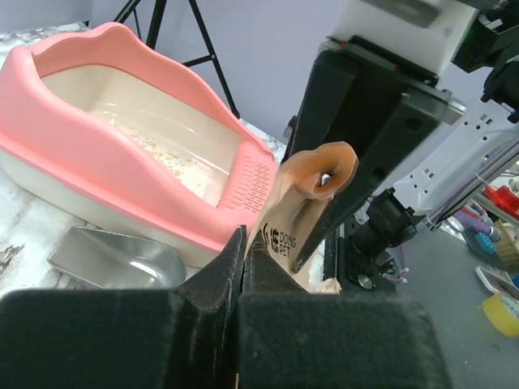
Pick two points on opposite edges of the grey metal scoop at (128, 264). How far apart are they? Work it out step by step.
True span: about 13.7 cm
Edges: (54, 250), (186, 275)
Span in the image = sqrt((186 - 54)^2 + (275 - 250)^2) = 134 px
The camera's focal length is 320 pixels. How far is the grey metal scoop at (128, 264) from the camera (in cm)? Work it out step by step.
Depth = focal length * true span / span in the image = 320 * 13.7 / 134 = 32.7 cm
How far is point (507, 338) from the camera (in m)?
0.680
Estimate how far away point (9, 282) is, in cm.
30.9
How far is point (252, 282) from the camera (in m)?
0.085
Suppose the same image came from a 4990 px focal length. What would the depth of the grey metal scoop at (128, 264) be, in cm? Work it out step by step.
Depth = focal length * true span / span in the image = 4990 * 13.7 / 134 = 510.2 cm
